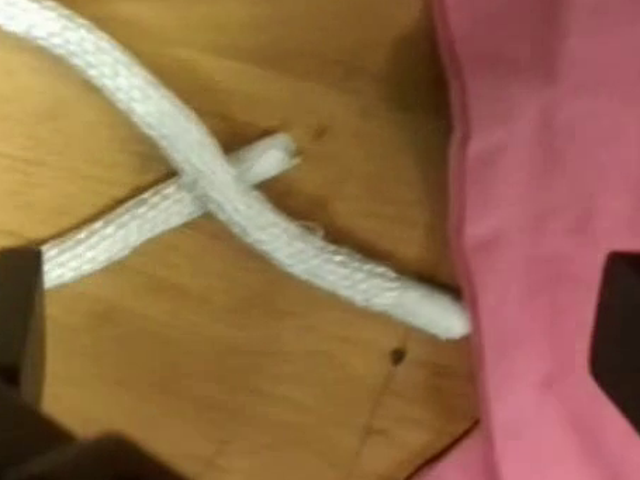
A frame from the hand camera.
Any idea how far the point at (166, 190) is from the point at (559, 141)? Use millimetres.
114 mm
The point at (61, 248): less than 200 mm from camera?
no
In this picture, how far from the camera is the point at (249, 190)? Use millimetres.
293 mm
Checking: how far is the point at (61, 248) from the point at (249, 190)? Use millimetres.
59 mm
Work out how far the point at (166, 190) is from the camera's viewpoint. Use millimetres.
299 mm
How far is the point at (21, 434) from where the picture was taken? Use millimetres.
104 mm
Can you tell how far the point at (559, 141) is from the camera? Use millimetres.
315 mm
